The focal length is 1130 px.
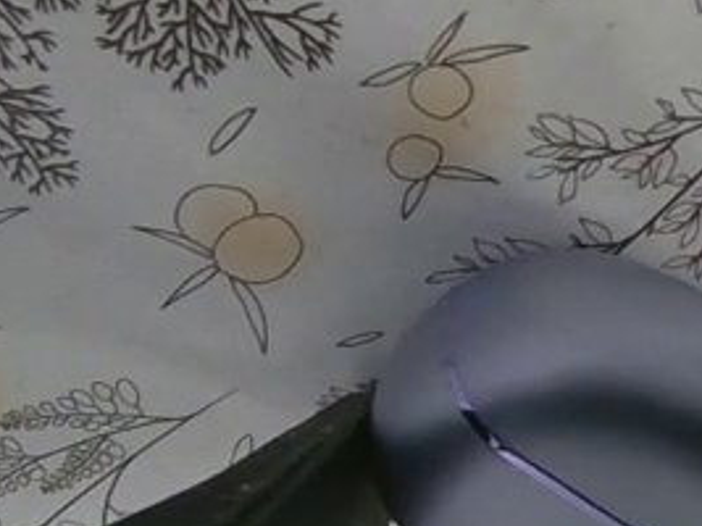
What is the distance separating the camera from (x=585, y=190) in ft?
0.42

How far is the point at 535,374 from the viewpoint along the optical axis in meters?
0.12

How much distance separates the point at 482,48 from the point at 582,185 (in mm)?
21

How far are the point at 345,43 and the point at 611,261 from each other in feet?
0.13

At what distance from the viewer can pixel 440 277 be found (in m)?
0.14

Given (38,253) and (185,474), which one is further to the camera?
(185,474)

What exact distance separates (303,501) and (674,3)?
0.06 metres

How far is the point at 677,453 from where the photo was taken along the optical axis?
0.392ft

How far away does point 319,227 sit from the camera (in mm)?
136

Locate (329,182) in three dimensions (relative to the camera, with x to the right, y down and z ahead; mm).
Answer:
(-2, -9, 132)

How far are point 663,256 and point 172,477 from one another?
7.5cm

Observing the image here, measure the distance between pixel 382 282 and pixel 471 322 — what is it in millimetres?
16

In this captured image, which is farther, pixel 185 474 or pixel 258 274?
pixel 185 474

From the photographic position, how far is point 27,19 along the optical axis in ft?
0.41

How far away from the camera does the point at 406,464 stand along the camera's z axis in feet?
0.44

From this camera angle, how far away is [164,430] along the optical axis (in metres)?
0.16

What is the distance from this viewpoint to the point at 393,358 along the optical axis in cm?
13.7

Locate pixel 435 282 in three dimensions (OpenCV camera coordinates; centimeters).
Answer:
(1.0, 0.2, 14.0)

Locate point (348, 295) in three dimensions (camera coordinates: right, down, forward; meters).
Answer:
(0.000, 0.004, 0.142)

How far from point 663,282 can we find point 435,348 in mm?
27
